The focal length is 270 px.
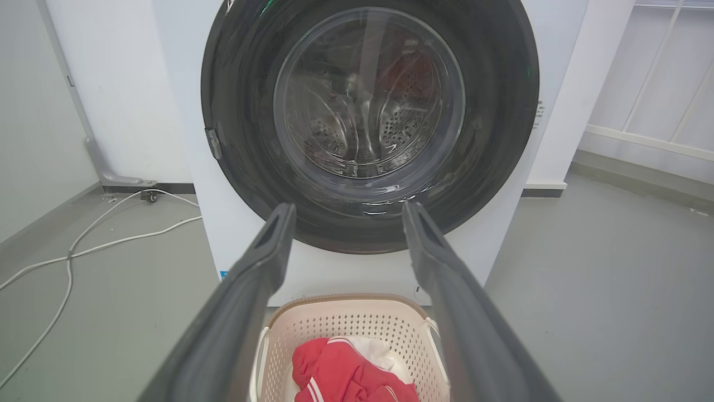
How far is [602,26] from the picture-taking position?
89.3 centimetres

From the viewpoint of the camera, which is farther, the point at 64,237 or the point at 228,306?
the point at 64,237

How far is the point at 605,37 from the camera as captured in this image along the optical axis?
0.91 m

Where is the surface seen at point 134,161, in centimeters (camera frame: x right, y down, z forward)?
(-88.2, -13.3, 107.2)

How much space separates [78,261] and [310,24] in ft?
3.26

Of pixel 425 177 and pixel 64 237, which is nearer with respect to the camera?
pixel 425 177

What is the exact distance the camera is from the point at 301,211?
48.0 cm

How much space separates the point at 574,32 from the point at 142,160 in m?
1.36

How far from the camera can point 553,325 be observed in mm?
665

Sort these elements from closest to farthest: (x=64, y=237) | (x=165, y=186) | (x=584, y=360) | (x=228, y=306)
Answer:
(x=228, y=306) < (x=584, y=360) < (x=64, y=237) < (x=165, y=186)

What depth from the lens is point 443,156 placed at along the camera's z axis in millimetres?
488

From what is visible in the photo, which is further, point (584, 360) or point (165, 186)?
point (165, 186)

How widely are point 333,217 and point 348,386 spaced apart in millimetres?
282

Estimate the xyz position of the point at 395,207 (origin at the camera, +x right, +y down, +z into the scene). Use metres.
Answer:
(0.073, 0.024, 0.498)

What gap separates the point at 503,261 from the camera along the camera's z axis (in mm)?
863

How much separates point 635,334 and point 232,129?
101.0cm

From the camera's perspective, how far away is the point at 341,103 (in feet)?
1.53

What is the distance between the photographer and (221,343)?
0.199 feet

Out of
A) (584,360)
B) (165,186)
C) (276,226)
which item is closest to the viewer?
(276,226)

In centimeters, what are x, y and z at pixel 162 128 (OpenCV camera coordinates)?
(-72.4, -24.8, 101.3)

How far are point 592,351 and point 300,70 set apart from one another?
2.827 feet

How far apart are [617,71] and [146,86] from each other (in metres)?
2.13

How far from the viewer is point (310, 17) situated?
0.36 metres
